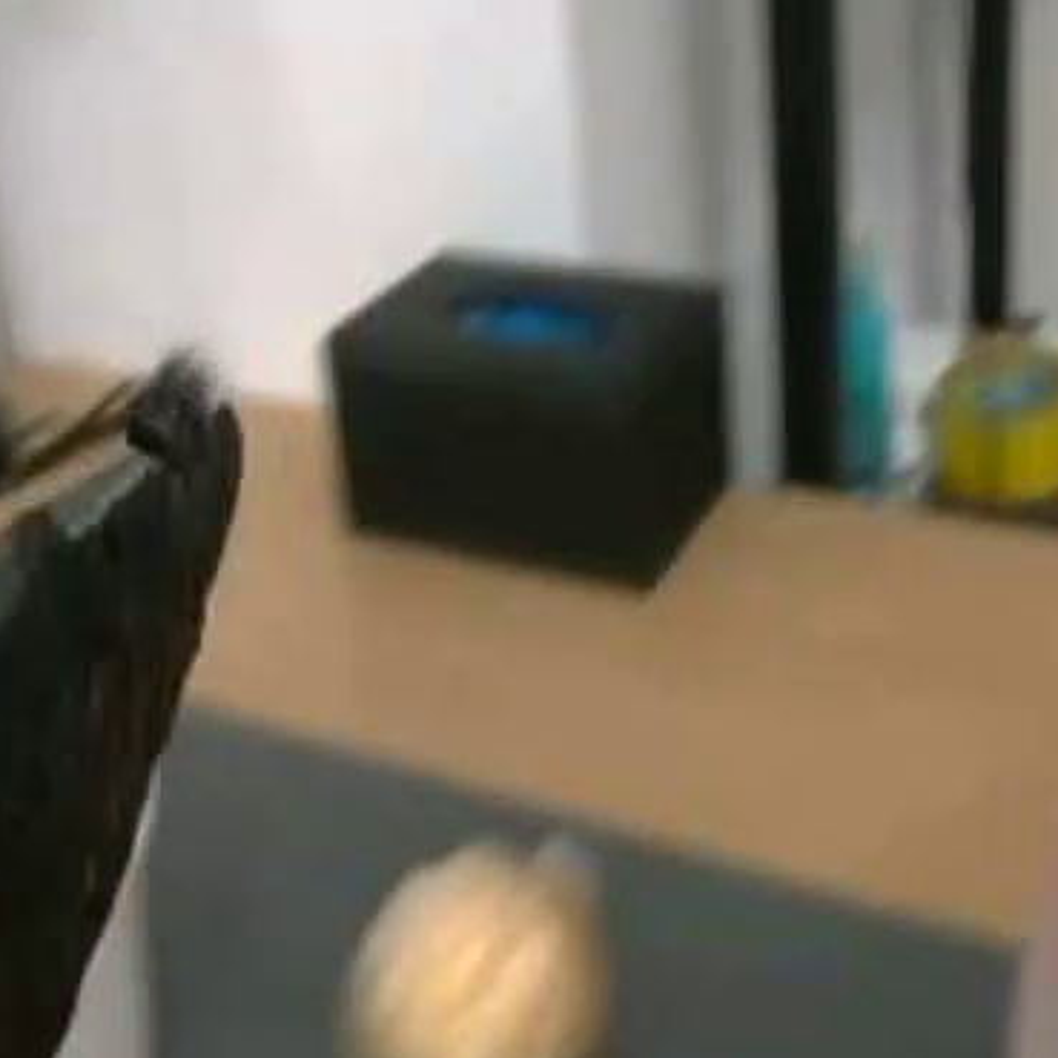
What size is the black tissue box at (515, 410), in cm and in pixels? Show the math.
Physical size ≈ 22.2 cm
Endpoints: (330, 381), (723, 444)
Apparent size = √((723 - 330)² + (444 - 381)²) = 398 px
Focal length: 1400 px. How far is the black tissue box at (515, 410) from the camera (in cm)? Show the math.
Depth = focal length × physical size / apparent size = 1400 × 22.2 / 398 = 78.1 cm
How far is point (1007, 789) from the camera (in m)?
0.611
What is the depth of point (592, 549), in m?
0.751
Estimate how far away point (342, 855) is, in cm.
60.6
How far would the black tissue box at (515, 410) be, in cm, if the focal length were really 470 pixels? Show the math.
Depth = focal length × physical size / apparent size = 470 × 22.2 / 398 = 26.2 cm
